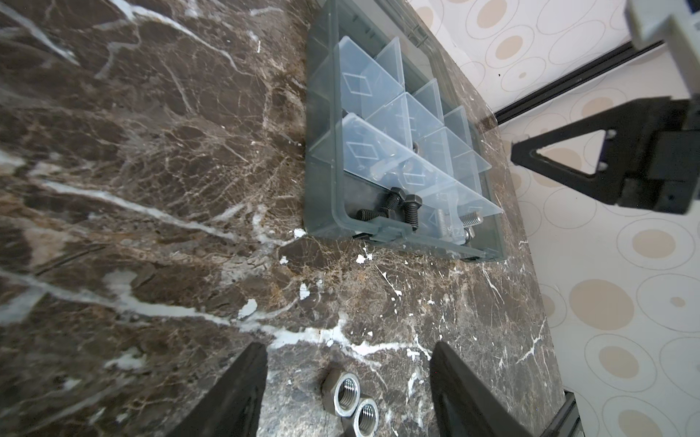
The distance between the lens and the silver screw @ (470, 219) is 299 millimetres.
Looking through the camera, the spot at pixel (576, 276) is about 604 millimetres away.
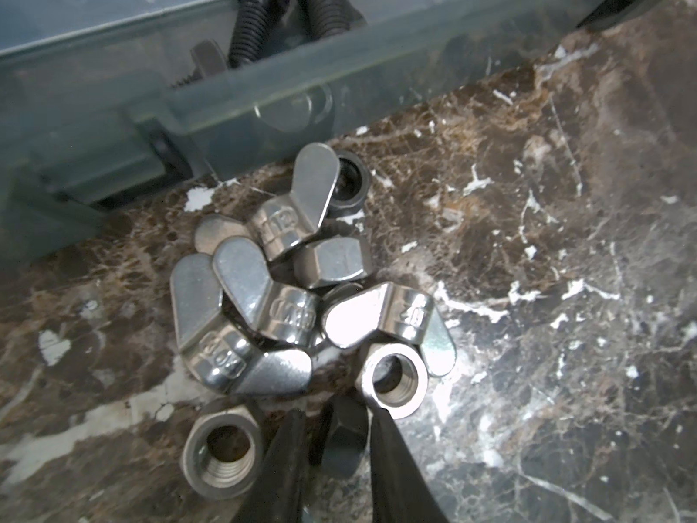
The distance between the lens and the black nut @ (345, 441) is 87 millimetres.
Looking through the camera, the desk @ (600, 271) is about 138 millimetres away.
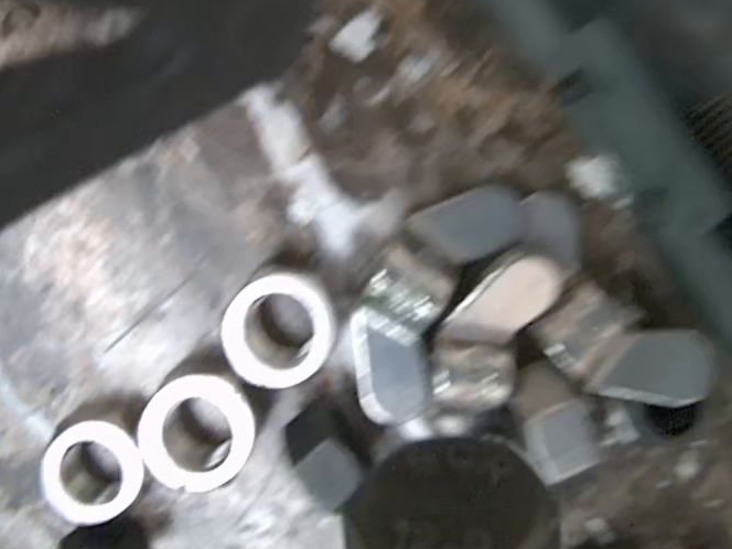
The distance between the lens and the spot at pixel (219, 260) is 178 millimetres.
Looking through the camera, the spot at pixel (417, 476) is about 88 millimetres away.
